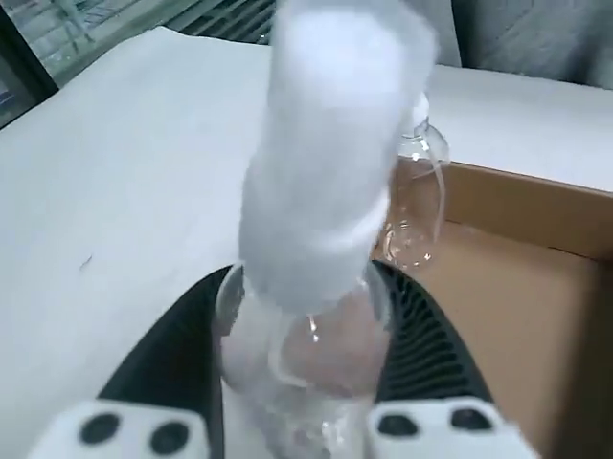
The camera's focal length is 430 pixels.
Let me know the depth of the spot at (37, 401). The depth is 28.5 cm.
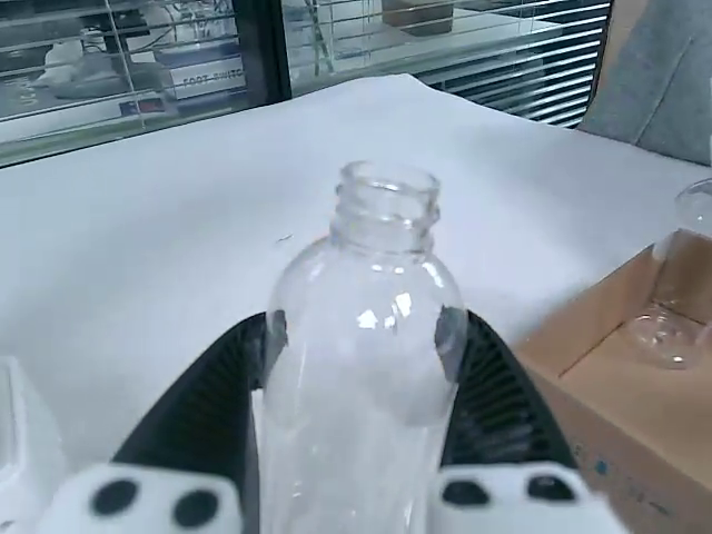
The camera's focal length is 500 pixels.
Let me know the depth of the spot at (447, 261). The depth is 35.6 cm.
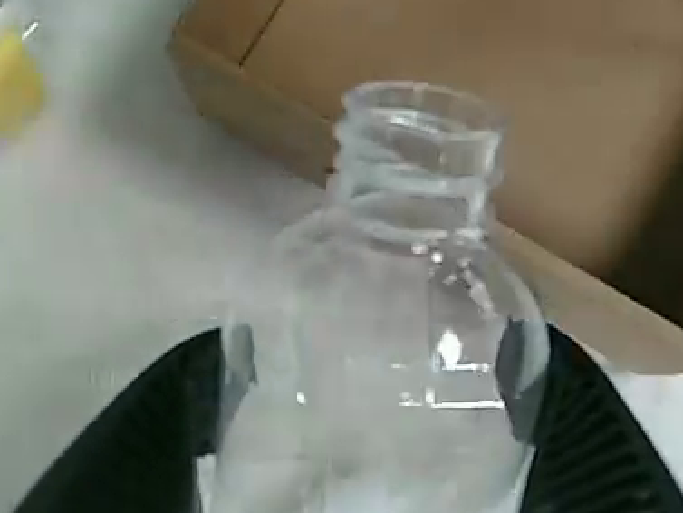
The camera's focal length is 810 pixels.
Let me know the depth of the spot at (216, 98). The depth is 23.7 cm.
